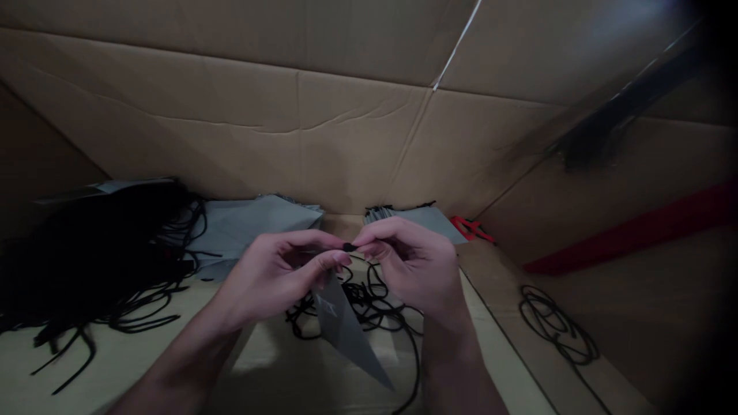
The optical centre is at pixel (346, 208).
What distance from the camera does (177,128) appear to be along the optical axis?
371 millimetres

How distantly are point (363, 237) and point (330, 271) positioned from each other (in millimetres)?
70

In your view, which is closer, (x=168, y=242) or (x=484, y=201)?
(x=168, y=242)

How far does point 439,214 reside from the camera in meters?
0.56

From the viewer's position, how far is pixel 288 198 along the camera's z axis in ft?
1.78

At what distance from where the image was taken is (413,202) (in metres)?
0.60

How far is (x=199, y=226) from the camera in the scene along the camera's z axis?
41.8cm

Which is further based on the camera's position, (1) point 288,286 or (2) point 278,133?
(2) point 278,133

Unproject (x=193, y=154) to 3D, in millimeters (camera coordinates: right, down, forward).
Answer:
(-350, -163, 418)

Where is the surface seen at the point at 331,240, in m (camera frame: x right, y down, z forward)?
(-0.015, 0.043, 0.184)

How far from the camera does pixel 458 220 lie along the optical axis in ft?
2.15

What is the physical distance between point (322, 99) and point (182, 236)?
0.47m

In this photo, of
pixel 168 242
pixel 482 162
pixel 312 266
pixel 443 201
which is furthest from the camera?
pixel 443 201

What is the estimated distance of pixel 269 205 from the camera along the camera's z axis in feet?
1.59

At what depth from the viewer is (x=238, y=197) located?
21.19 inches

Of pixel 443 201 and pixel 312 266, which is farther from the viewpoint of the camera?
pixel 443 201

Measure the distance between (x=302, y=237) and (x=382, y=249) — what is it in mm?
77

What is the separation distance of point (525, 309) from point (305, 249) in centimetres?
55.4

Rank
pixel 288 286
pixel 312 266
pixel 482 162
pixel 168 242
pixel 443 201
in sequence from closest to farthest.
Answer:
1. pixel 288 286
2. pixel 312 266
3. pixel 168 242
4. pixel 482 162
5. pixel 443 201

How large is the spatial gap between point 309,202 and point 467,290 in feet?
1.67

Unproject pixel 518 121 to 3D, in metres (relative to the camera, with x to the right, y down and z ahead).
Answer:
(0.370, -0.245, 0.394)

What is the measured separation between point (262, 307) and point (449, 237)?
459 mm

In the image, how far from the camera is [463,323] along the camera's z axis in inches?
6.44
